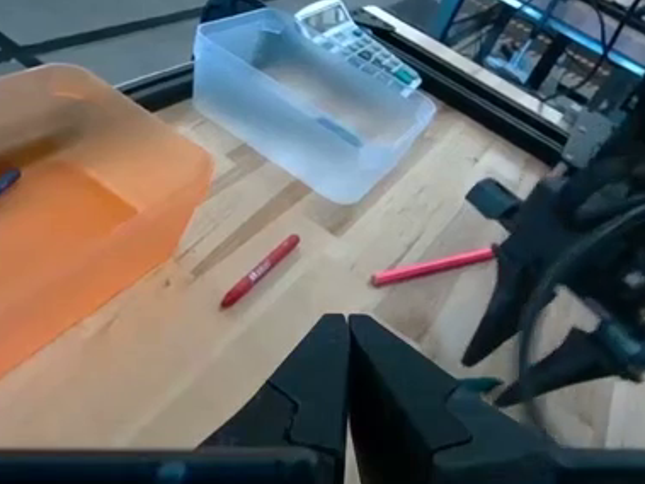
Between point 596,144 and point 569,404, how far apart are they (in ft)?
1.266

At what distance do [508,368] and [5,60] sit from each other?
2016 mm

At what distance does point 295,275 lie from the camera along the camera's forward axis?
0.361 metres

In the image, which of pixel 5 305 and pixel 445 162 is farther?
pixel 445 162

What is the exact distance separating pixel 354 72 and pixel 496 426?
0.502 metres

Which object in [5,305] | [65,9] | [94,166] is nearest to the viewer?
[5,305]

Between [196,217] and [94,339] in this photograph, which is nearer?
[94,339]

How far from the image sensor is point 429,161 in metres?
0.540

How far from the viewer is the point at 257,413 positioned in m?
0.065

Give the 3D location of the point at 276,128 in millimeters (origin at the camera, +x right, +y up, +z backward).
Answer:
(-36, 87, -427)

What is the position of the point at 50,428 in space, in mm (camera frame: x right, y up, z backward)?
(-119, -82, -235)

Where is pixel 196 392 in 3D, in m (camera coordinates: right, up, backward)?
(-0.063, -0.076, -0.274)

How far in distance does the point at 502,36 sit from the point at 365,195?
2.362 metres

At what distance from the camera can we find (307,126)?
411 millimetres

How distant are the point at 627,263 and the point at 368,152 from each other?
0.191 meters

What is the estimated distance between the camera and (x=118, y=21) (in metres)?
2.282

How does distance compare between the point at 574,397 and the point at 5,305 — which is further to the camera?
the point at 574,397

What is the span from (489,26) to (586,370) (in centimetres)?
242.0

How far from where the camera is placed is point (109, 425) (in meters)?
0.246

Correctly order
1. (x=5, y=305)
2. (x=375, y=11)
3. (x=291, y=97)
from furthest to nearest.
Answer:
1. (x=375, y=11)
2. (x=291, y=97)
3. (x=5, y=305)

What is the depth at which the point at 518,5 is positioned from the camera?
4.903ft

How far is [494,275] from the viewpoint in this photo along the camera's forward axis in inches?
17.29

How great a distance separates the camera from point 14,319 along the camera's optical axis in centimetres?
21.9
